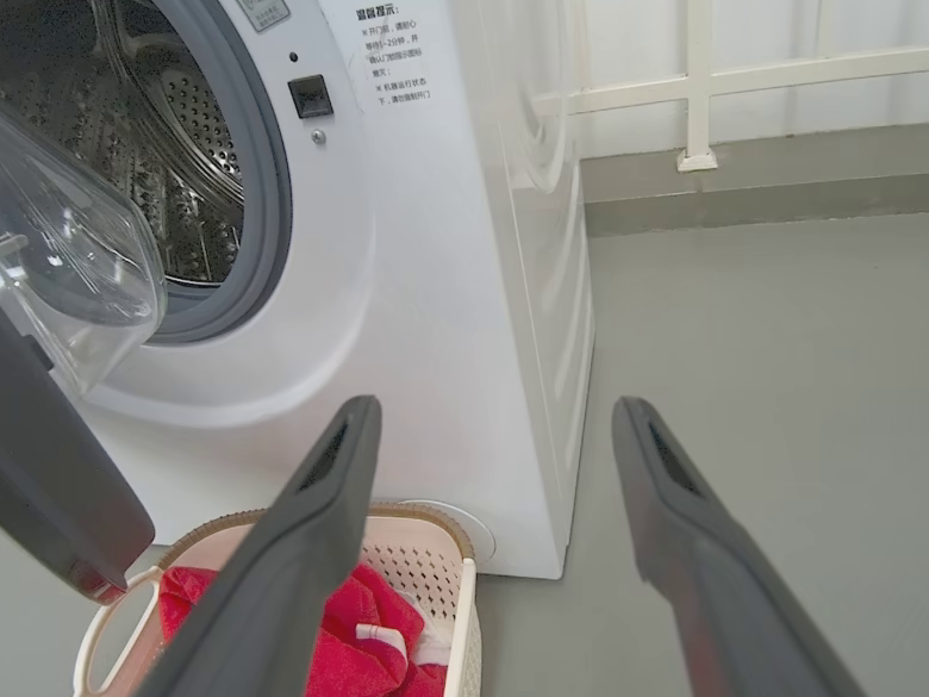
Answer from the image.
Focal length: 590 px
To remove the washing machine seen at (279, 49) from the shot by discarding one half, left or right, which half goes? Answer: left
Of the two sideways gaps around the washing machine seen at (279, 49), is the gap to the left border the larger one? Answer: no
